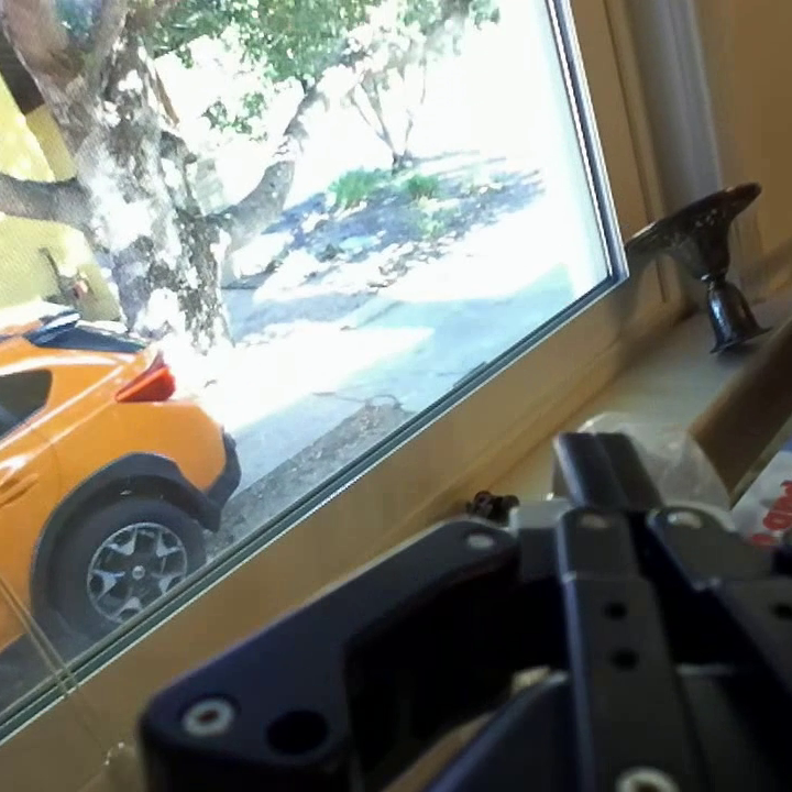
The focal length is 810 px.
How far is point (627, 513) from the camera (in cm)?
13.1
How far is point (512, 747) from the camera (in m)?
0.084
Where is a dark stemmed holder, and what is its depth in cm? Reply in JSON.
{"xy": [686, 234], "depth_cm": 52.1}
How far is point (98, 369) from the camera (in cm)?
36.0
